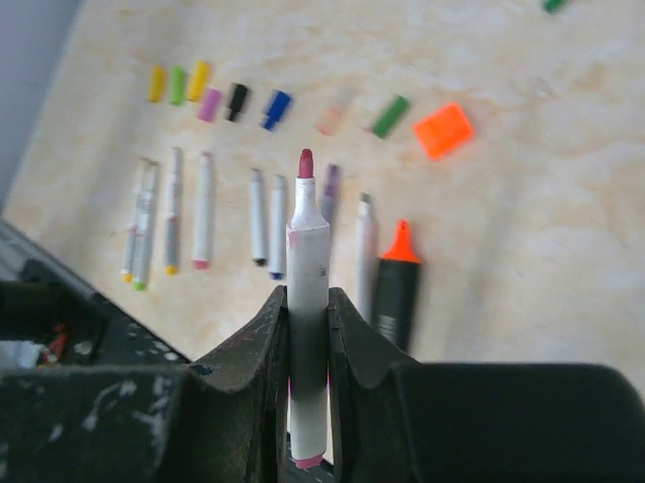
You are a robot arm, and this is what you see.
[INFO] depth of the uncapped pen @ (306, 262): 0.111 m
[INFO] point (314, 431) distance from the uncapped pen @ (306, 262): 0.061 m
[INFO] larger camera distance point (119, 174) or point (291, 290): Point (119, 174)
[INFO] est. distance point (291, 290) to point (544, 105): 0.207 m
[INFO] viewer distance to point (314, 431): 0.131 m
[INFO] depth at point (196, 224): 0.348 m
[INFO] point (166, 312) or point (544, 105) nearer camera: Point (544, 105)
